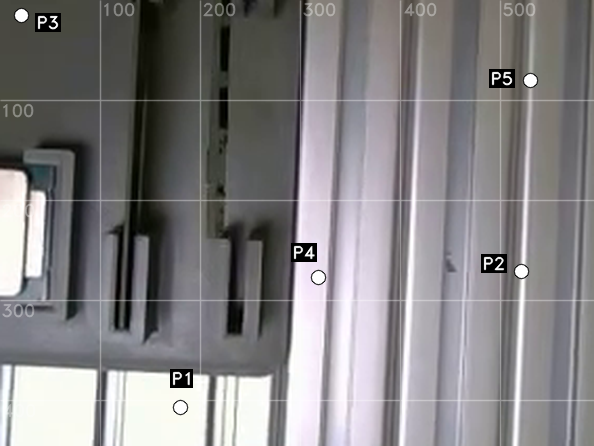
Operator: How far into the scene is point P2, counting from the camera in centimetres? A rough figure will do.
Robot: 30 centimetres
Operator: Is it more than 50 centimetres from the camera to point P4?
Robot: Nope
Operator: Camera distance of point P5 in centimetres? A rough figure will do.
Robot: 29 centimetres
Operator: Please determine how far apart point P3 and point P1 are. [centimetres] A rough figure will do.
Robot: 15 centimetres
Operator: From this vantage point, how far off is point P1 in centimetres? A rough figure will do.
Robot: 30 centimetres
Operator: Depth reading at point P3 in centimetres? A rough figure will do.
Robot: 28 centimetres
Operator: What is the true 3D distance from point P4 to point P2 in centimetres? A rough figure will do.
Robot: 7 centimetres
